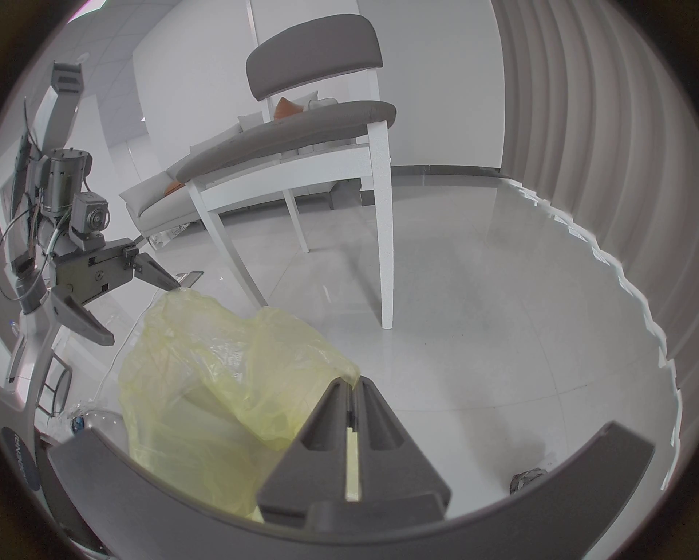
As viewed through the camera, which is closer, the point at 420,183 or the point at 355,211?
the point at 355,211

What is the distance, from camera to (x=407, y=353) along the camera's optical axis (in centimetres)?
40.5

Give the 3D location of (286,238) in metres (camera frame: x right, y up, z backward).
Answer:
(-0.329, 0.217, -0.958)

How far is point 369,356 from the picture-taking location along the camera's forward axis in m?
0.417

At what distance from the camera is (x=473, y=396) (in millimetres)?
301

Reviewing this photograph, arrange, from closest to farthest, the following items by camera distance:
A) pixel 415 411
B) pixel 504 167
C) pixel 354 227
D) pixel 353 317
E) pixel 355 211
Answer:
pixel 415 411
pixel 353 317
pixel 354 227
pixel 355 211
pixel 504 167

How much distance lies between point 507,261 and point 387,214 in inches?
23.76

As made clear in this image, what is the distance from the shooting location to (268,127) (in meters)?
0.193

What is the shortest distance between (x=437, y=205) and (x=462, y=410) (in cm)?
103.8

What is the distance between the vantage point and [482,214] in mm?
860

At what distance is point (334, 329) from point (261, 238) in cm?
79.7

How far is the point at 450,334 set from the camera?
418mm

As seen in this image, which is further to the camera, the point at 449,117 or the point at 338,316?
the point at 449,117

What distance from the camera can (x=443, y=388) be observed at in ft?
1.083

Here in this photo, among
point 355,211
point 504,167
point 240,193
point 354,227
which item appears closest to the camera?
point 240,193

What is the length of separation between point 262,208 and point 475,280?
5.519 ft

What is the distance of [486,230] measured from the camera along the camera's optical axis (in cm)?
74.3

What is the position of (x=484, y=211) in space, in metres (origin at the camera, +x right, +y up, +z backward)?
(0.757, 0.383, -0.886)

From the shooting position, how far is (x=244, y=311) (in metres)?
0.594

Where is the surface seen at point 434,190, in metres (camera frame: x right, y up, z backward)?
(0.616, 0.642, -1.209)

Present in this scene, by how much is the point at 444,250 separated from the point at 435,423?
58.0 centimetres

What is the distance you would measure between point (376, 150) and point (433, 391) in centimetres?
43.2

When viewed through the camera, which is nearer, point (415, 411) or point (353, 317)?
point (415, 411)
